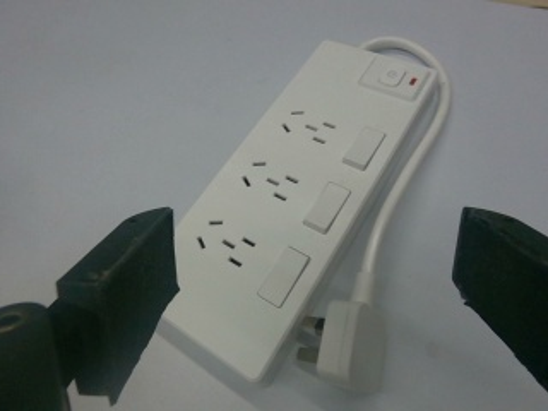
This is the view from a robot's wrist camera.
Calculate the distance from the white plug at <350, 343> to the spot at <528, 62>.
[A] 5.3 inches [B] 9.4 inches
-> B
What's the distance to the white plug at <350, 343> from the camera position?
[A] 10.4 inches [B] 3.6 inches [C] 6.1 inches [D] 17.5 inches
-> C
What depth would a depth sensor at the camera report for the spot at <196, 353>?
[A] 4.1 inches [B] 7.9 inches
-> B
